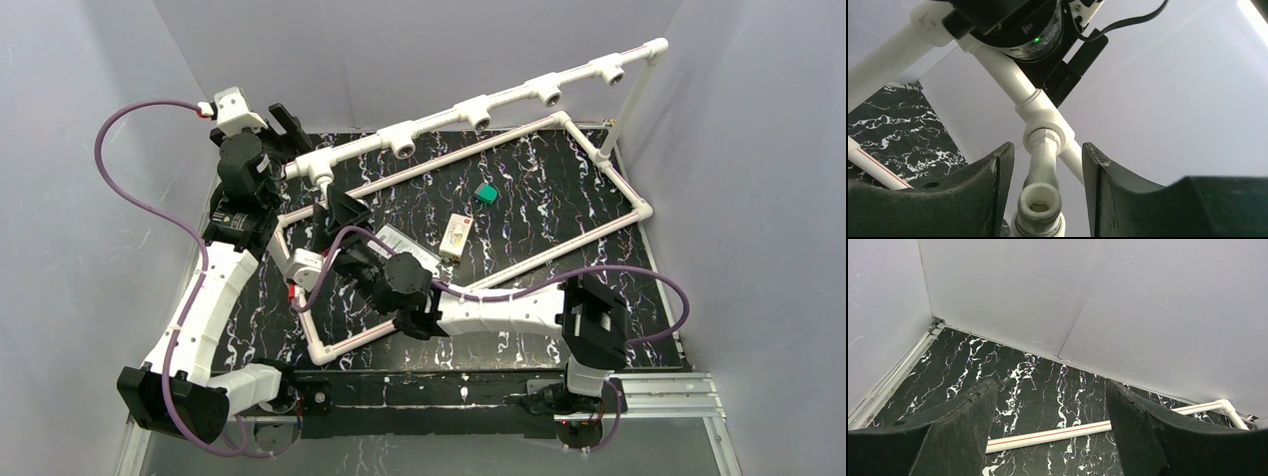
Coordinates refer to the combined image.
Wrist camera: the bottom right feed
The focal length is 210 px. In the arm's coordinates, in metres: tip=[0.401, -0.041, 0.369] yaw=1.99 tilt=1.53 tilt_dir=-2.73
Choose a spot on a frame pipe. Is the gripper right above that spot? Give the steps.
Frame pipe: at (1046, 435)
Spot straight below the gripper: (1001, 475)
Gap right in the image: about 0.085 m
Gap up in the image: about 0.083 m
Image right, in the arm's axes = (cos(yaw), sin(yaw)) = (cos(1.99), sin(1.99)) = (-0.407, 0.913)
Image up, in the arm's axes = (-sin(yaw), cos(yaw)) = (-0.913, -0.407)
Move = gap right * image right + gap up * image up = 0.085 * (-0.407, 0.913) + 0.083 * (-0.913, -0.407) = (-0.110, 0.044) m
Goal = tip + move = (0.401, -0.041) + (-0.110, 0.044) = (0.291, 0.003) m
Length of the move = sqrt((-0.110)^2 + 0.044^2) = 0.118 m
Lined up (within 0.02 m)? 0.118 >= 0.02, so no
